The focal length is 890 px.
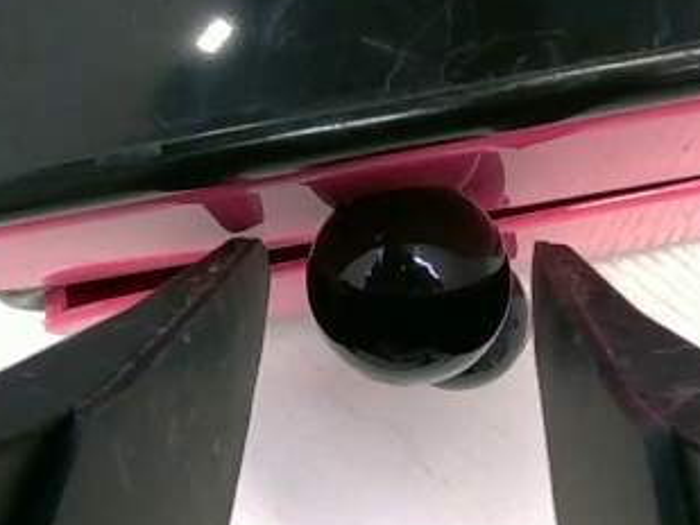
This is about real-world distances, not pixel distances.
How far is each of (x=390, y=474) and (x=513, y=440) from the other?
0.039 meters

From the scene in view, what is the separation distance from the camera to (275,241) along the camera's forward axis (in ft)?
0.547

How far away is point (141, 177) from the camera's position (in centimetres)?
11.6

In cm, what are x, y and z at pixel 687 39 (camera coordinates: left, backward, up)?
(-4.0, -10.1, 2.6)

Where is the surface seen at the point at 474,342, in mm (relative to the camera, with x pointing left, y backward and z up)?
(-19, -138, -12)

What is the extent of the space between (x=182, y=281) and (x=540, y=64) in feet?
0.187

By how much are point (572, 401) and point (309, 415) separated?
194mm

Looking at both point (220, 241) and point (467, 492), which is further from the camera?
point (467, 492)

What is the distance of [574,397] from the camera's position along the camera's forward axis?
10.2 centimetres

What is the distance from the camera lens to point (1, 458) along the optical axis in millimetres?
65

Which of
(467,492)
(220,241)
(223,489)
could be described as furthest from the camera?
(467,492)

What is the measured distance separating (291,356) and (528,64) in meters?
0.201

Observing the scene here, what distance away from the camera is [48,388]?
0.090 metres

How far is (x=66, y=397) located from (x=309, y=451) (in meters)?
0.210

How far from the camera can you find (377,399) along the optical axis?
0.287 m

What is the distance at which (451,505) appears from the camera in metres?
0.279

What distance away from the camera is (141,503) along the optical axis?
93 mm

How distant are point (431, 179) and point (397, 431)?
6.53 inches

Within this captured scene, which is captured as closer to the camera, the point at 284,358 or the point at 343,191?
the point at 343,191

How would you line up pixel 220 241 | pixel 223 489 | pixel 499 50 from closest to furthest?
pixel 499 50 < pixel 223 489 < pixel 220 241

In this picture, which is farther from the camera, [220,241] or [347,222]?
[220,241]

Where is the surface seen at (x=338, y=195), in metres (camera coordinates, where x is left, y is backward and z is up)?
(0.002, -0.136, 0.010)

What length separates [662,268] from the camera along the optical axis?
0.892 feet
